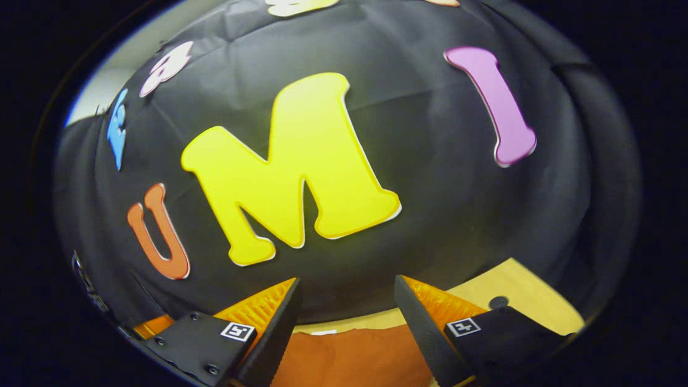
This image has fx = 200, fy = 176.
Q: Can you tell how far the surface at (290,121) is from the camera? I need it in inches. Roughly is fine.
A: The camera is 10 in from the surface at (290,121).
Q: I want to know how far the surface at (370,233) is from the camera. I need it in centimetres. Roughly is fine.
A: The camera is 29 cm from the surface at (370,233).
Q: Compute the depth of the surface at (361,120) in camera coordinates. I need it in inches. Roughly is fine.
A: About 10 in from the camera.
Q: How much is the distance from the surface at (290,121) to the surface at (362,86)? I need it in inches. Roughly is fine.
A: About 5 in, straight-line.
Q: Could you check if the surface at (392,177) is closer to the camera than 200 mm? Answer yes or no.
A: No.
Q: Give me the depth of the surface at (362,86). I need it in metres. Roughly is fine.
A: Approximately 0.25 m.
